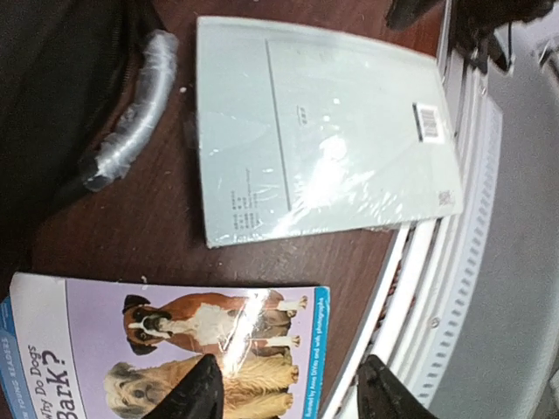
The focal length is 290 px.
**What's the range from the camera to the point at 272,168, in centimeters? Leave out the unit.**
16.9

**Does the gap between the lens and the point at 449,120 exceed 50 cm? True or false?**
false

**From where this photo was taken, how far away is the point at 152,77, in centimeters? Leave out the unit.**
14.9

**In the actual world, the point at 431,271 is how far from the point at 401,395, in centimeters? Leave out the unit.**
19.9

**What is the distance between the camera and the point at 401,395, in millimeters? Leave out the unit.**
65

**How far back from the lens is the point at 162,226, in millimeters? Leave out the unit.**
164

